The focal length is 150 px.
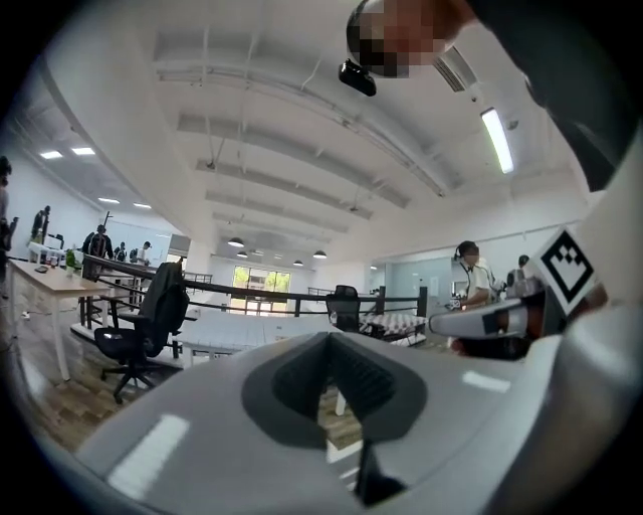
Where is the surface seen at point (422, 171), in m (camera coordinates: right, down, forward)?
(1.852, -1.640, 2.364)

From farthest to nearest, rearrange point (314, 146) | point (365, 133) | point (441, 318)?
point (314, 146), point (365, 133), point (441, 318)

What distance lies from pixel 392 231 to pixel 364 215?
47.55 inches

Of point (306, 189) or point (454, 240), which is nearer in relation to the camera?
point (454, 240)

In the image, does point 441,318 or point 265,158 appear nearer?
point 441,318

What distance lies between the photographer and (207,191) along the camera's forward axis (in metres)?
4.046

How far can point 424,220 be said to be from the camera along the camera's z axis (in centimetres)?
337.2

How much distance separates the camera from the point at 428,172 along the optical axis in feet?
7.642

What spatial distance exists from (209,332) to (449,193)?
450.5 cm

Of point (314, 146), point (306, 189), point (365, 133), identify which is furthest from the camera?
point (306, 189)

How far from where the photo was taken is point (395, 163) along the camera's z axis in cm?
264.0

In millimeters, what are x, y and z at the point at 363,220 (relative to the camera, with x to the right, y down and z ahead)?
(1410, -1361, 5394)

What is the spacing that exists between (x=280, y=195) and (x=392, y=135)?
3.489 meters

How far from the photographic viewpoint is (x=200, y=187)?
355.5cm

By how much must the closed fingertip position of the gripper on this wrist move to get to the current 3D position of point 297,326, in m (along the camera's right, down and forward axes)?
(-0.249, 0.562, 1.174)

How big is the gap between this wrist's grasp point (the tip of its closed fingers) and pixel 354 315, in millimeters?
1920

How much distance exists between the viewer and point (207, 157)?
264.6cm

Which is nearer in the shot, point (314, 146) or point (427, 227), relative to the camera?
point (314, 146)

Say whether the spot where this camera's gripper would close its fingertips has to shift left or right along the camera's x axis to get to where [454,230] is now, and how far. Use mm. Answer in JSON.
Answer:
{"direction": "right", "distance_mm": 2776}

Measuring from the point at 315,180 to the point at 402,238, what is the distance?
2785 mm

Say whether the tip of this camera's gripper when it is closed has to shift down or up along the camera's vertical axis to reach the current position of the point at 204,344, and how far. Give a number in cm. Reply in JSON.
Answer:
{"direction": "down", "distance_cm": 42.4}

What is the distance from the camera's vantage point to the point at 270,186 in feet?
12.163

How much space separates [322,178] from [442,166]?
2.716 meters

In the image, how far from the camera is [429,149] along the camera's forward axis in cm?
200.5

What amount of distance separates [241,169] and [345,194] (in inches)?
112.83

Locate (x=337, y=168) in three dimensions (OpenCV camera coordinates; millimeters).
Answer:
(263, -1909, 2965)

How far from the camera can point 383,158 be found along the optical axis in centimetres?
259.3
